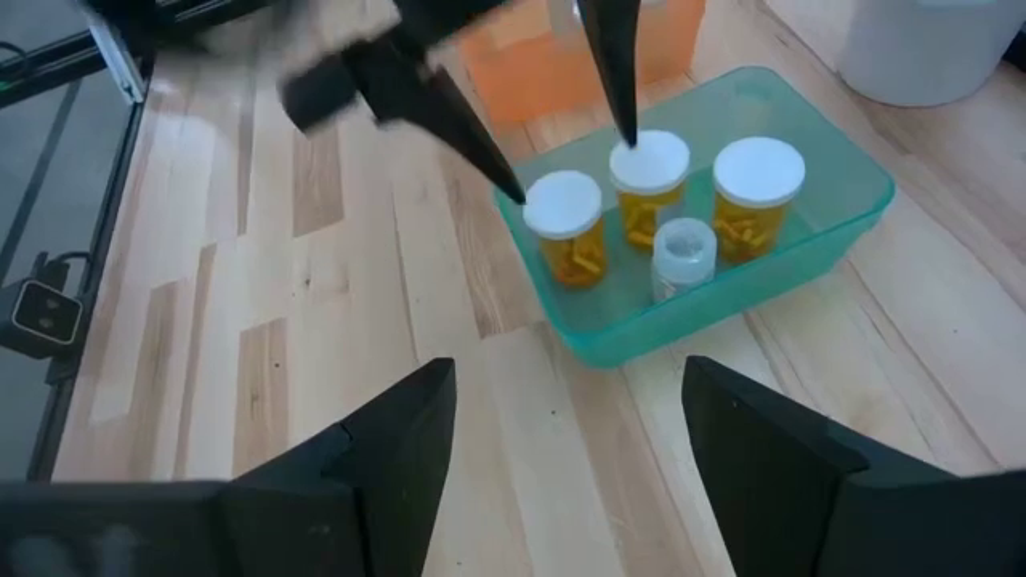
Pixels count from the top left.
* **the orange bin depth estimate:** 37.9 centimeters
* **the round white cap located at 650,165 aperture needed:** 4.3 centimeters
